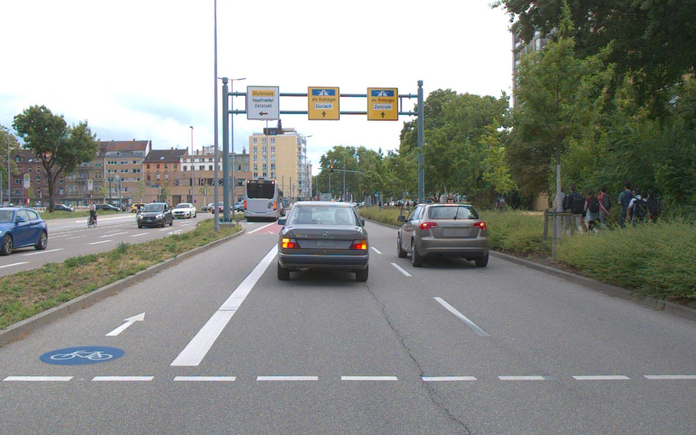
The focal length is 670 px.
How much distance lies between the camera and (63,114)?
233 feet

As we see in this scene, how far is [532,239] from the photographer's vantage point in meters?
17.2

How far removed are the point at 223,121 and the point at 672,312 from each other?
96.6 feet

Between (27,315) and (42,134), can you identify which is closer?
(27,315)

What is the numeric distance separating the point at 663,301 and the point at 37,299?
345 inches

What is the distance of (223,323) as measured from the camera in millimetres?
8044

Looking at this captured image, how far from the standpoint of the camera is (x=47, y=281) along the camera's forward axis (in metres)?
11.1

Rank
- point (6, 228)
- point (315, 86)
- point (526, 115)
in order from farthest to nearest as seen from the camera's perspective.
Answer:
1. point (315, 86)
2. point (6, 228)
3. point (526, 115)

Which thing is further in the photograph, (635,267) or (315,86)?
(315,86)

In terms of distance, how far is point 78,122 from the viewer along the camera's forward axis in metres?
72.7

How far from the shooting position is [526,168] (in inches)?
1947

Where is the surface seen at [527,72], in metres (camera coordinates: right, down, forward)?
(4.19, -3.23, 15.52)

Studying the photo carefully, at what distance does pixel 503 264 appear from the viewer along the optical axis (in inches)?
624

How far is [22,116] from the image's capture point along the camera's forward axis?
68444 millimetres

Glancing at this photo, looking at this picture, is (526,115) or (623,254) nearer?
(623,254)

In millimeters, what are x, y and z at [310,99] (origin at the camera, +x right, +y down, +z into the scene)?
(-2021, -6127, 36235)

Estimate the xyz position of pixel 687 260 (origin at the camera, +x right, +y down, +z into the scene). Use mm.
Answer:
(4718, 574, 9295)

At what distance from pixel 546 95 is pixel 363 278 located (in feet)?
22.2

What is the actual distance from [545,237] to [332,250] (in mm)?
7360

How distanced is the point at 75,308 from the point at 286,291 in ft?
11.2

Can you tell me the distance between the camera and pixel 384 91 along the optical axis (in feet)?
120

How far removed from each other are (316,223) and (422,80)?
82.9 ft

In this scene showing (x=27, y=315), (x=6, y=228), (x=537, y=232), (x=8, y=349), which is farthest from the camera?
(x=6, y=228)
